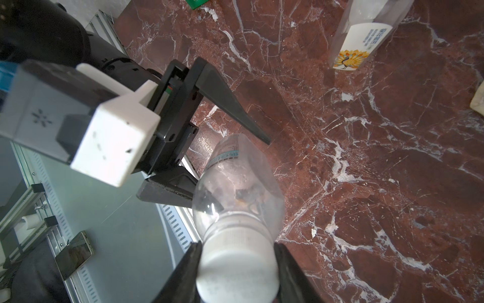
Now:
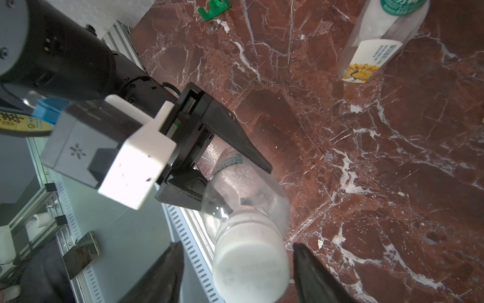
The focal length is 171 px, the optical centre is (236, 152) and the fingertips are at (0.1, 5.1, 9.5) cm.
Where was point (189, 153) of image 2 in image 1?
[175, 145]
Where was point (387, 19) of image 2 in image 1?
[377, 1]
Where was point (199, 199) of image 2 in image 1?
[185, 195]
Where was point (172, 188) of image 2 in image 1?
[154, 186]
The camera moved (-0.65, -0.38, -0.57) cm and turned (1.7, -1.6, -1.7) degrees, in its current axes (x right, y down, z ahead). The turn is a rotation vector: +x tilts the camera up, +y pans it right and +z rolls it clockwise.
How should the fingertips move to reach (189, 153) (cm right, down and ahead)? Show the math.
In image 1: (175, 145)
Lens distortion: small
Without the rotation = (175, 145) rotated by (-1.7, 1.6, 1.7) degrees = (181, 148)
Parallax in x = 181 - 189 = -8 px, too small to triangulate
Estimated depth ~ 17.6 cm
Right of the camera = (x - centre x) * depth / focal length = (189 - 236) * 17.6 / 171 = -4.8 cm
Down from the camera = (y - centre y) * depth / focal length = (153 - 152) * 17.6 / 171 = 0.1 cm
From the fingertips = (right, down, depth) - fingertips = (-4.8, 0.1, 17.6) - (0.1, 5.1, 9.5) = (-4.9, -5.0, 8.1) cm
Between the fingers? no
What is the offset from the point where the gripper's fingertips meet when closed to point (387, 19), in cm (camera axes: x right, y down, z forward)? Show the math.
In image 1: (377, 1)
Lens distortion: small
Without the rotation = (377, 1) rotated by (-1.7, 1.6, 1.7) degrees = (386, 11)
Parallax in y = 11 - 19 = -8 px, too small to triangulate
Estimated depth ~ 18.9 cm
Right of the camera ~ 16.9 cm
Down from the camera ~ -13.8 cm
From the fingertips = (right, down, depth) - fingertips = (16.9, -13.8, 18.9) - (0.1, 5.1, 9.5) = (16.8, -18.9, 9.4) cm
Between the fingers? no
